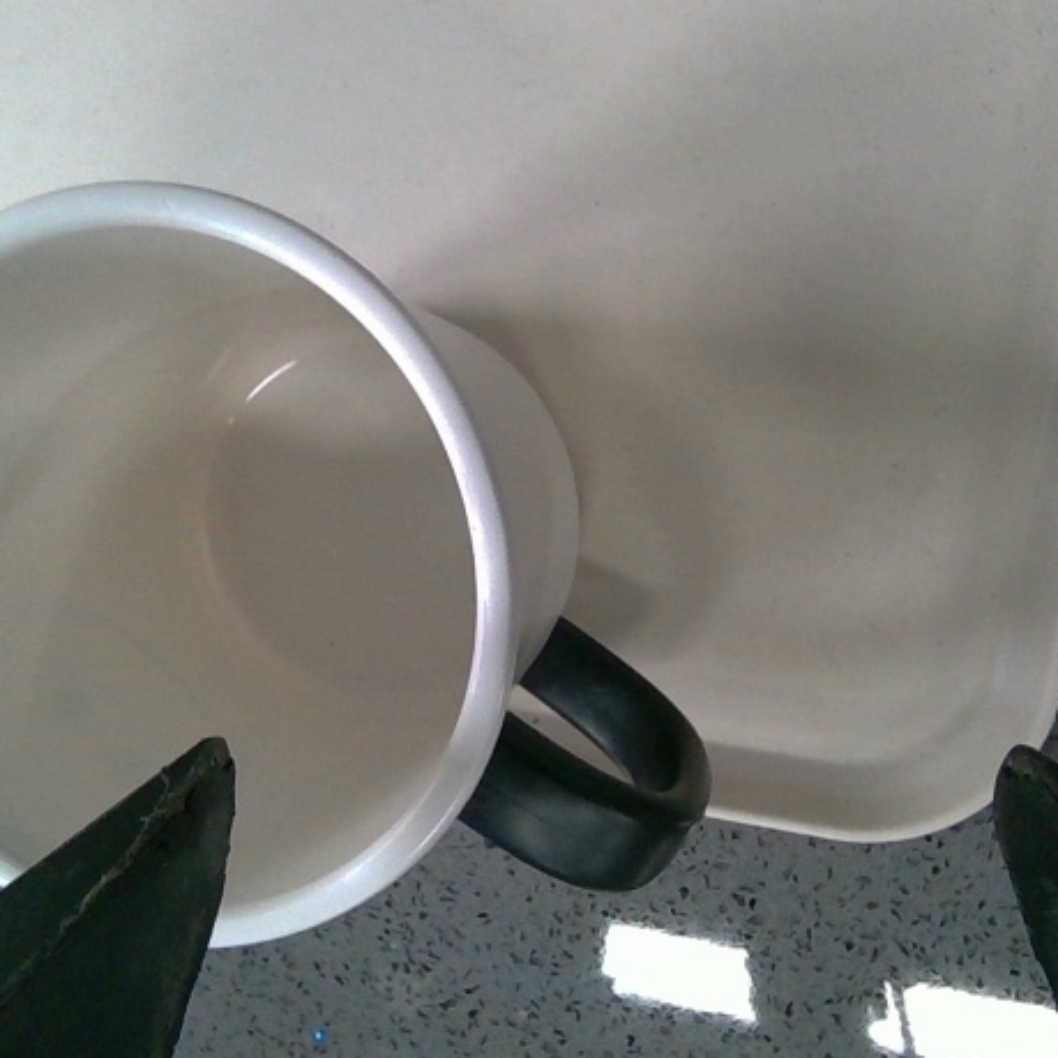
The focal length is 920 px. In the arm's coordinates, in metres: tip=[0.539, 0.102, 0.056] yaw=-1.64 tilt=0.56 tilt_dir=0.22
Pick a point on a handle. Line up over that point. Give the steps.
Handle: pixel (588, 828)
Spot straight below the gripper: (644, 697)
Gap right in the picture: about -0.004 m
Gap up in the picture: about -0.012 m
Picture right, in the arm's axes = (cos(yaw), sin(yaw)) = (cos(-1.64), sin(-1.64)) = (-0.069, -0.998)
Picture up, in the arm's axes = (-sin(yaw), cos(yaw)) = (0.998, -0.069)
Move = gap right * picture right + gap up * picture up = -0.004 * (-0.069, -0.998) + (-0.012) * (0.998, -0.069) = (-0.012, 0.005) m
New position = tip + move = (0.539, 0.102) + (-0.012, 0.005) = (0.527, 0.107) m
Distance to move = sqrt((-0.012)^2 + 0.005^2) = 0.013 m
Already lined up (within 0.02 m)? 0.013 < 0.02, so yes
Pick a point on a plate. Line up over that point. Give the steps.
Plate: pixel (803, 254)
Spot straight below the gripper: (644, 697)
Gap right in the picture: about 0.028 m
Gap up in the picture: about 0.082 m
Picture right, in the arm's axes = (cos(yaw), sin(yaw)) = (cos(-1.64), sin(-1.64)) = (-0.069, -0.998)
Picture up, in the arm's axes = (-sin(yaw), cos(yaw)) = (0.998, -0.069)
Move = gap right * picture right + gap up * picture up = 0.028 * (-0.069, -0.998) + 0.082 * (0.998, -0.069) = (0.080, -0.034) m
New position = tip + move = (0.539, 0.102) + (0.080, -0.034) = (0.619, 0.068) m
Distance to move = sqrt(0.080^2 + (-0.034)^2) = 0.087 m
Already lined up (within 0.02 m)? 0.087 >= 0.02, so no
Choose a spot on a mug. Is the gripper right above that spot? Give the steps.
Mug: pixel (367, 563)
Spot straight below the gripper: (644, 697)
Gap right in the picture: about -0.061 m
Gap up in the picture: about 0.022 m
Picture right, in the arm's axes = (cos(yaw), sin(yaw)) = (cos(-1.64), sin(-1.64)) = (-0.069, -0.998)
Picture up, in the arm's axes = (-sin(yaw), cos(yaw)) = (0.998, -0.069)
Move = gap right * picture right + gap up * picture up = -0.061 * (-0.069, -0.998) + 0.022 * (0.998, -0.069) = (0.026, 0.059) m
New position = tip + move = (0.539, 0.102) + (0.026, 0.059) = (0.565, 0.161) m
Distance to move = sqrt(0.026^2 + 0.059^2) = 0.064 m
Lined up (within 0.02 m)? 0.064 >= 0.02, so no
